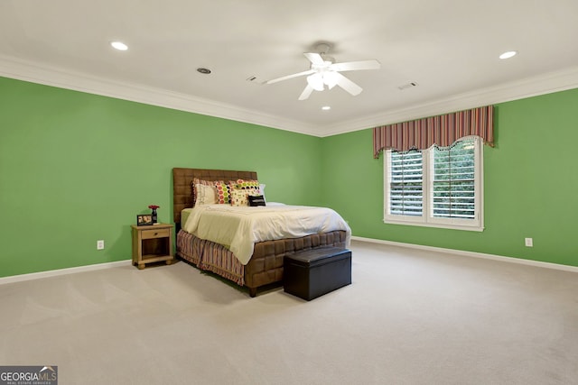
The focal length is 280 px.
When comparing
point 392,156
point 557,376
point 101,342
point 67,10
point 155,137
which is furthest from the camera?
point 392,156

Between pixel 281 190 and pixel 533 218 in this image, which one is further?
pixel 281 190

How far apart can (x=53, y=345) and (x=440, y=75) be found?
192 inches

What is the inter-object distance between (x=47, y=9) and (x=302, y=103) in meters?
3.52

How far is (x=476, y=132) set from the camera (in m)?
4.42

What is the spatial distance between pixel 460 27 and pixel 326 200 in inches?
181

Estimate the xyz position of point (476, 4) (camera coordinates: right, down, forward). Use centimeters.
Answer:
(157, -157, 236)

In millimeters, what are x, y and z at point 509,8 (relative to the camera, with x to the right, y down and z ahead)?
(1874, -1564, 2398)

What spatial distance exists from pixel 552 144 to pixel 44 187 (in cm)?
669

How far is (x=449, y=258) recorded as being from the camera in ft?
14.6

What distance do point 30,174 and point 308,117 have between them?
4.63 metres

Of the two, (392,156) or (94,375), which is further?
(392,156)

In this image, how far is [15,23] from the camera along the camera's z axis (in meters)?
2.62

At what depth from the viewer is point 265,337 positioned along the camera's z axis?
208cm

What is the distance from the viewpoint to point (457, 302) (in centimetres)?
273

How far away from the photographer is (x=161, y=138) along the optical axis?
444cm

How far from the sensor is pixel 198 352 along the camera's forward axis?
74.1 inches

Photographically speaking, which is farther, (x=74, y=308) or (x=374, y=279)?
(x=374, y=279)

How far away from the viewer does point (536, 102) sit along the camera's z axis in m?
3.99

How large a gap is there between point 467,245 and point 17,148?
6.43m

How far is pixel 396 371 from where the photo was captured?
1.69m

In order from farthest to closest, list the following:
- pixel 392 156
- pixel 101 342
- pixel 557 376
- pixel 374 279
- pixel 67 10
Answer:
pixel 392 156
pixel 374 279
pixel 67 10
pixel 101 342
pixel 557 376

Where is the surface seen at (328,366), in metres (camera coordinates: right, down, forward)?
(0.24, 1.07, 1.74)
